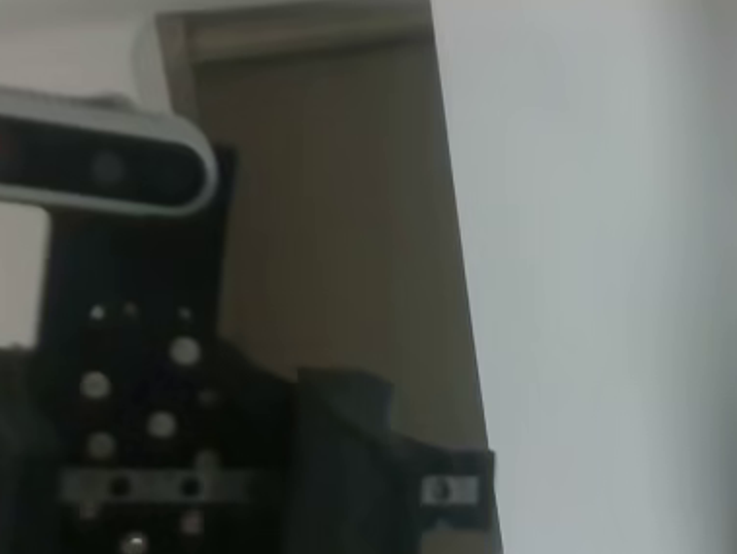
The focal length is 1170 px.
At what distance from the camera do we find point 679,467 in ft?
1.747

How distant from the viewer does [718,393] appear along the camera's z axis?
0.489m

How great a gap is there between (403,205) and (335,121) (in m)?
0.097

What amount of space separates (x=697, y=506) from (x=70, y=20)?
647 mm

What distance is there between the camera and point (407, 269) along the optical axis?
108.5cm

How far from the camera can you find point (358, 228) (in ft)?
3.510

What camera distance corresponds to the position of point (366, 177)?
1064 mm

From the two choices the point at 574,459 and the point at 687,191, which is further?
the point at 574,459

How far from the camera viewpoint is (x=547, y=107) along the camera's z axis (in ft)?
2.069

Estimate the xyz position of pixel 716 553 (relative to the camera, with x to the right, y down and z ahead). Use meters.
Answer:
(0.156, 0.123, 0.510)

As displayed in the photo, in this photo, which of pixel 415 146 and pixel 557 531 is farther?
pixel 415 146

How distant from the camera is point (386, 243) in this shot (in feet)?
3.536

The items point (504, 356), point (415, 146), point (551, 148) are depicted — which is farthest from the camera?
point (415, 146)

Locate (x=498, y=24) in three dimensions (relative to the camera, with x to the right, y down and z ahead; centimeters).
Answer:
(7.6, -14.5, 68.6)

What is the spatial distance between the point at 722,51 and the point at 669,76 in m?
0.042

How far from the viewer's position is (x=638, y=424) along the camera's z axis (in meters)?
0.571

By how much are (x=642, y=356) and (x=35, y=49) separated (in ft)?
2.119

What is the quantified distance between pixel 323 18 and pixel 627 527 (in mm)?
580

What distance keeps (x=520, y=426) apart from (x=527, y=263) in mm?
118

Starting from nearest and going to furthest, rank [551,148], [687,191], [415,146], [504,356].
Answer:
[687,191], [551,148], [504,356], [415,146]

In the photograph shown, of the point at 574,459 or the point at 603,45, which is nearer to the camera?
the point at 603,45

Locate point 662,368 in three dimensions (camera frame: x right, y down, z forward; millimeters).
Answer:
(136, 42, 536)

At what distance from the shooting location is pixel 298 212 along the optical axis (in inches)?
41.58
